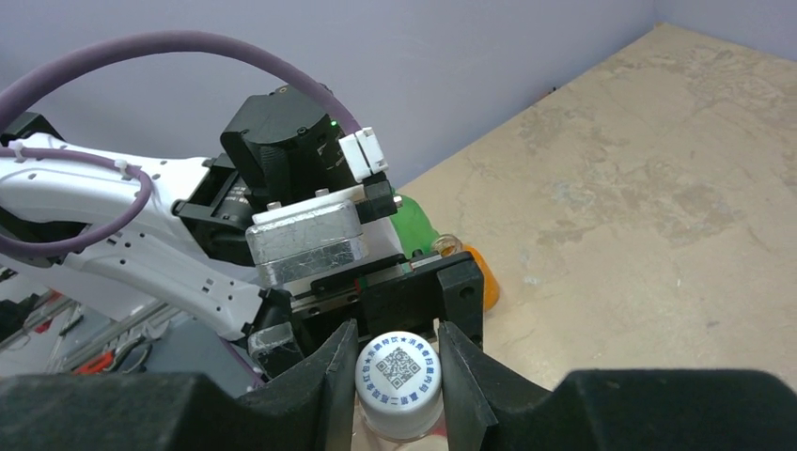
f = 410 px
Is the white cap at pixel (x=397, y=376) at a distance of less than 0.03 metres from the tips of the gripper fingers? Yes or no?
Yes.
